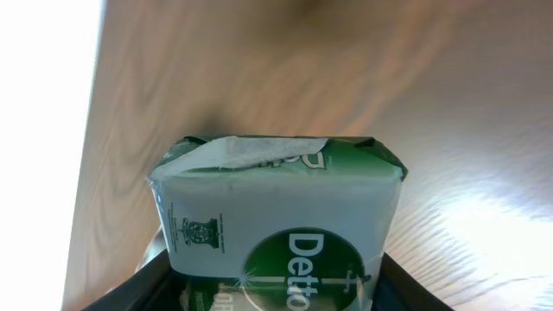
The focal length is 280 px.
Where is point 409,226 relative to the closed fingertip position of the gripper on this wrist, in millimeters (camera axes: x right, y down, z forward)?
(123, 31, 159)

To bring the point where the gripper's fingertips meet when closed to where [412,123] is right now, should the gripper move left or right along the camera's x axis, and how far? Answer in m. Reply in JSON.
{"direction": "right", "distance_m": 0.112}

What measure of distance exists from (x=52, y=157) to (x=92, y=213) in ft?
0.482

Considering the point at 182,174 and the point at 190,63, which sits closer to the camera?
the point at 182,174

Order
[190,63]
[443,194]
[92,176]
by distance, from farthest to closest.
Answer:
[92,176], [190,63], [443,194]

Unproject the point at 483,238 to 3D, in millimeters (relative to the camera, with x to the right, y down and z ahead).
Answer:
(172, 69, 227)

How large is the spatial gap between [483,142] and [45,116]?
0.515 meters

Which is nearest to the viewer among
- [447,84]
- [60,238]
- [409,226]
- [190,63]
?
[447,84]

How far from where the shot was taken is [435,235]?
0.245 meters

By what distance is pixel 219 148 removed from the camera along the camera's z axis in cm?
6.6

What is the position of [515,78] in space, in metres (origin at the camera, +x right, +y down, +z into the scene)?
(0.161, -0.051, 0.185)

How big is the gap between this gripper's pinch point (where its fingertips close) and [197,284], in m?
0.034

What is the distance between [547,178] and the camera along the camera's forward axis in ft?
0.640

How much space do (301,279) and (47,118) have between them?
478 millimetres

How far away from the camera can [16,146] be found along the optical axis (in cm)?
39.1

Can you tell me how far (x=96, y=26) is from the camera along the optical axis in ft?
1.190

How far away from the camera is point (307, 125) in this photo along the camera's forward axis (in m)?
0.269

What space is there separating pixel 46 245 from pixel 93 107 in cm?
40.0

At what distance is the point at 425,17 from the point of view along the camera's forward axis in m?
0.198

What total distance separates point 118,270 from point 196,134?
0.424 meters

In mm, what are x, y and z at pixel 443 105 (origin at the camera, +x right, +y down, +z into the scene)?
(128, -37, 210)

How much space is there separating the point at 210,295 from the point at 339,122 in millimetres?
211

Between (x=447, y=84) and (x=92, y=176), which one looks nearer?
(x=447, y=84)

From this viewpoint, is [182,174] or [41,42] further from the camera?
[41,42]

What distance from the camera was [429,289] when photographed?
26.4cm

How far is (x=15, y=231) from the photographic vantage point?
50.8 centimetres

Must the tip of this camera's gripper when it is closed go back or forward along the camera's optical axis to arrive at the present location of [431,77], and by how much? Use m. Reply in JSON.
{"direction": "forward", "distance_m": 0.113}
